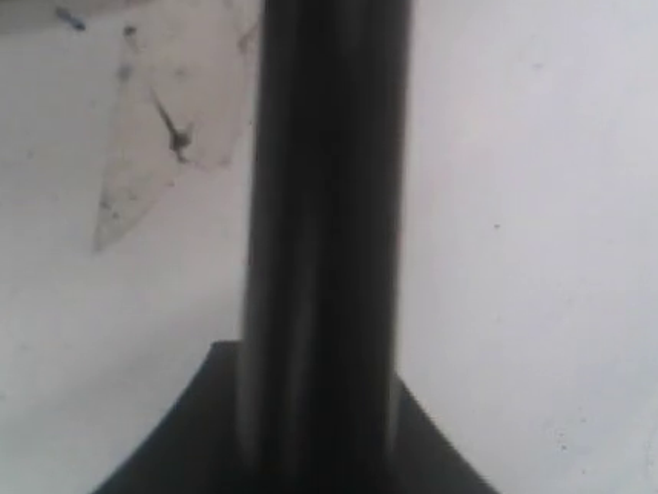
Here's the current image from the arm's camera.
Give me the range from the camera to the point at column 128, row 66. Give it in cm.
10.8
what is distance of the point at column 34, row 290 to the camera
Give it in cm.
11.8
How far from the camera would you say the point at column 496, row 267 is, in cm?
15.1
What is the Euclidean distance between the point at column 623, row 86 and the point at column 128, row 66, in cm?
9.1
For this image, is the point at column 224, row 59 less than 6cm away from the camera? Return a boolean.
false
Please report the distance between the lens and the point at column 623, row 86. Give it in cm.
14.4
